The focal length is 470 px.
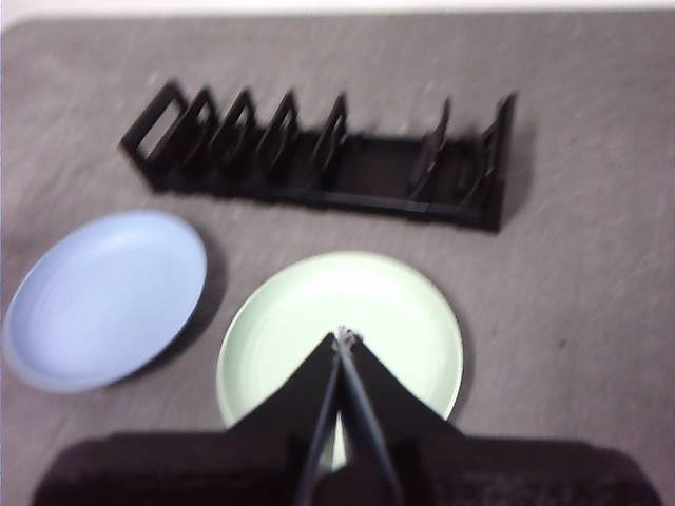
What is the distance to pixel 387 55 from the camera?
2.169 feet

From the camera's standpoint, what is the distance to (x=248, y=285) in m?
0.472

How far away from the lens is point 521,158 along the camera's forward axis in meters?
0.509

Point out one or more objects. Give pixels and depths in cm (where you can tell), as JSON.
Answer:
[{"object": "blue plate", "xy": [107, 296], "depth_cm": 48.5}, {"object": "green plate", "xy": [343, 322]}]

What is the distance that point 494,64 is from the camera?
2.002ft

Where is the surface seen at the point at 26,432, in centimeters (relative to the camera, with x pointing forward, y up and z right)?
(41.6, -15.9, -27.9)

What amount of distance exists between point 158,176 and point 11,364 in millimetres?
243

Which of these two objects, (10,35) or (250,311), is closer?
(250,311)

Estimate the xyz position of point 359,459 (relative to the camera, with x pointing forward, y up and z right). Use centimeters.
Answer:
(9.6, -4.2, 0.3)

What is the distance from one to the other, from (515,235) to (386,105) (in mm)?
247

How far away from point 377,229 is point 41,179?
1.481ft

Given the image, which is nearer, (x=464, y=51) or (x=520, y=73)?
(x=520, y=73)

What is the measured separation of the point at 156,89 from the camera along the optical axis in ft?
2.302

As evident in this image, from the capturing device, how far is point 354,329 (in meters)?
0.425

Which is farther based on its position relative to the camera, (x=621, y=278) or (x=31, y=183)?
(x=31, y=183)

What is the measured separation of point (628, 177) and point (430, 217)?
19.7cm

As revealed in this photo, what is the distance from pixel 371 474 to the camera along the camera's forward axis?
85 mm

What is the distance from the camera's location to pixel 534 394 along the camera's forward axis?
1.203 feet
